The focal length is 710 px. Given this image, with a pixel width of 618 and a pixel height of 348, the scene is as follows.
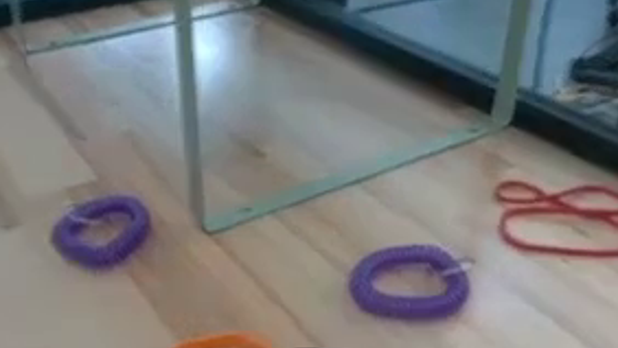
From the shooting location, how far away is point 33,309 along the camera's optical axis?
30.5cm

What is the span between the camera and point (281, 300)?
0.316 meters

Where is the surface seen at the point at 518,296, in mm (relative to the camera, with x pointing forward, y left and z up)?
(323, -94, -56)

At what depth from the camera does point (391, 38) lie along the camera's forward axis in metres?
0.571

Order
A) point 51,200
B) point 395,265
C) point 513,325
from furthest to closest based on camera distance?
point 51,200, point 395,265, point 513,325

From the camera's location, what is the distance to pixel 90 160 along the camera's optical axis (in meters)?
0.426

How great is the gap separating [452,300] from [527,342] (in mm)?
35

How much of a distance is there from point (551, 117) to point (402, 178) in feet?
0.356

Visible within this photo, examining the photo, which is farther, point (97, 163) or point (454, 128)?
point (454, 128)

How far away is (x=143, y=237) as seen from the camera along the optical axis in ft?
1.161

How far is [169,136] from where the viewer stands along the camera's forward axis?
458 millimetres

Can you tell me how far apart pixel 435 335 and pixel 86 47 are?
42.0 centimetres

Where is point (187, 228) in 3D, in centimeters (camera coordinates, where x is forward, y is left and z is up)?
(36.5, 6.3, -2.9)

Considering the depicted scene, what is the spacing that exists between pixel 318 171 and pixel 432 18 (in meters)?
3.081

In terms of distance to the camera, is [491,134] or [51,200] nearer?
[51,200]

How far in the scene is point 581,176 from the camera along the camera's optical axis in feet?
1.381

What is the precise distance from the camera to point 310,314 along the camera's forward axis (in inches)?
12.13

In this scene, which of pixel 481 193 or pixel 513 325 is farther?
pixel 481 193

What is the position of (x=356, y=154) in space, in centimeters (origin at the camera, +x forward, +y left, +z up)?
(44.1, -2.8, 1.1)

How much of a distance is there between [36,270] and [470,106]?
309 mm

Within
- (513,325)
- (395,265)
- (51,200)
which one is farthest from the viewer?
(51,200)

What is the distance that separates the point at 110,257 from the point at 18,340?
0.203ft

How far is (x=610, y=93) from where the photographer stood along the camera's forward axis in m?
2.609
